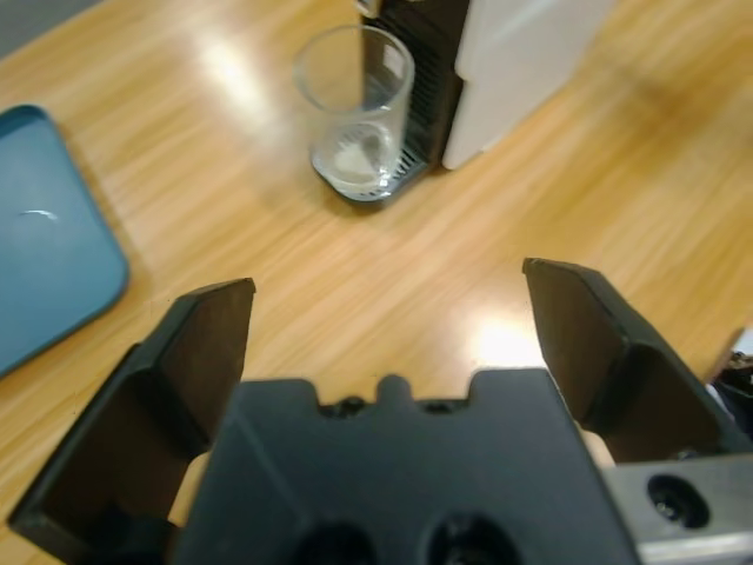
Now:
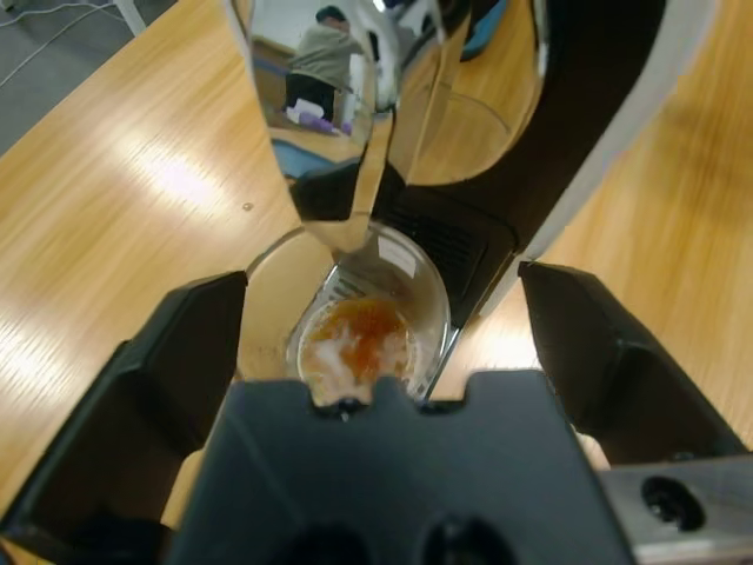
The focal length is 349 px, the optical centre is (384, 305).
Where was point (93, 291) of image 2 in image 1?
[192, 81]
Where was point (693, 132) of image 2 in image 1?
[650, 105]
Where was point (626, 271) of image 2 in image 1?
[553, 175]
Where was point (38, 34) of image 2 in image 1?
out of view
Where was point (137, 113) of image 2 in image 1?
out of view
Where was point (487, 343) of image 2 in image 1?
[441, 189]
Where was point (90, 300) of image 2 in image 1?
[188, 86]
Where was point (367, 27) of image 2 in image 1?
out of view
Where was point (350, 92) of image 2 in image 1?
out of view
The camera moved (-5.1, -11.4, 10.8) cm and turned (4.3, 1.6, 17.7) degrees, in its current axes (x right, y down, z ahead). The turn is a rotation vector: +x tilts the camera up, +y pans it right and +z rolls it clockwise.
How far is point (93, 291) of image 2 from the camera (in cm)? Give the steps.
Match in image 1: (192, 81)
Lens distortion: small
Corrected for the turn = (192, 81) rotated by (-4.3, -1.6, -17.7) degrees = (132, 180)
Disparity in y = 180 - 291 = -111 px
Pixels from centre = 180 - 305 = -125 px
Depth = (focal length × move down - pixels from centre × move ahead) / disparity = (349 × (-11.4) - (-125) × 10.8) / (-111) = (-3978.6 - (-1350)) / (-111) = -2628.6 / (-111) = 23.7 cm
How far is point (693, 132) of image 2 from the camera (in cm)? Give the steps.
Match in image 1: (650, 105)
Lens distortion: small
Corrected for the turn = (650, 105) rotated by (-4.3, -1.6, -17.7) degrees = (559, 77)
Disparity in x = 559 - 693 = -134 px
Pixels from centre = 559 - 384 = 175 px
Depth = (focal length × move right - pixels from centre × move ahead) / disparity = (349 × (-5.1) - 175 × 10.8) / (-134) = (-1779.9 - 1890) / (-134) = -3669.9 / (-134) = 27.4 cm
